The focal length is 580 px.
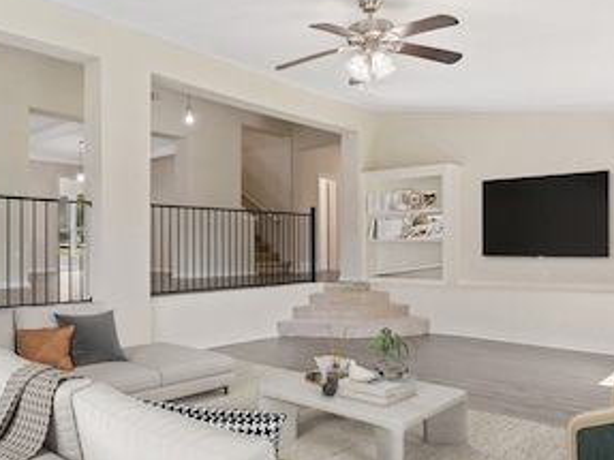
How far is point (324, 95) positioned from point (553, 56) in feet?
9.50

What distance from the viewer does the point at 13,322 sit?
376 centimetres

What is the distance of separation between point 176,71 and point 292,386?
3.50 metres

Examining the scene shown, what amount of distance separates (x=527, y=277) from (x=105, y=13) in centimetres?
597

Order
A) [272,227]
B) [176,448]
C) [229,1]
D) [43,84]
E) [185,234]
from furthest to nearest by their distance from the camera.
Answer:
[272,227], [185,234], [43,84], [229,1], [176,448]

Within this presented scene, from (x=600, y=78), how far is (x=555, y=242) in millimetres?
2263

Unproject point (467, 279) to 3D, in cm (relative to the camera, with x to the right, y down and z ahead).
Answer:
(206, 68, 831)

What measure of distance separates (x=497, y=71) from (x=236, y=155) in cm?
480

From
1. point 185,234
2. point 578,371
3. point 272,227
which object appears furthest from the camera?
point 272,227

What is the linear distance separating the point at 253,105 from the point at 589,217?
4206 millimetres

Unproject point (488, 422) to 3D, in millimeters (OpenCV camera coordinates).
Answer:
(1169, 1300, 4116)

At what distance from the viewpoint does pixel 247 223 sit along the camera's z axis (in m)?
10.2

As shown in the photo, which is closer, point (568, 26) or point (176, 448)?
point (176, 448)

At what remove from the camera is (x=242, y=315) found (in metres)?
6.89

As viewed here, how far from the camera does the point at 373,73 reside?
450 cm

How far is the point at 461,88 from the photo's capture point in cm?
695

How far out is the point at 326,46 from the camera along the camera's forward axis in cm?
571

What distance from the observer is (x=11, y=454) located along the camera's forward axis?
5.41ft

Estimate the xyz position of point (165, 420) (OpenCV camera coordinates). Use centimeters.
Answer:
(-38, 50, 148)

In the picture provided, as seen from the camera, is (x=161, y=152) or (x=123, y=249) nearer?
(x=123, y=249)

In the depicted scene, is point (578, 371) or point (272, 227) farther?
point (272, 227)

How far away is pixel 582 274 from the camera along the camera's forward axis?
764cm

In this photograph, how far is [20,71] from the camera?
23.3 feet
